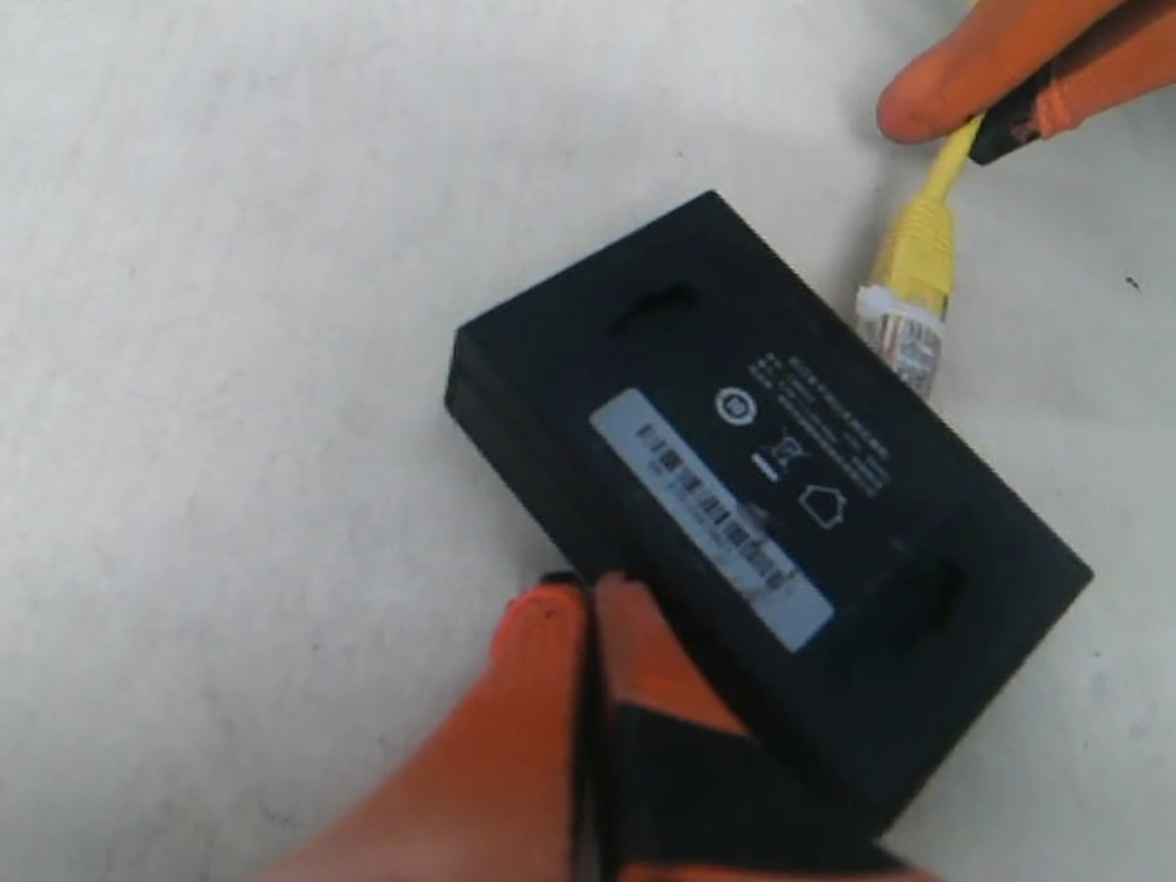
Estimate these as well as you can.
true length of the black network box	3.0 in
the black network box depth value	4.7 in
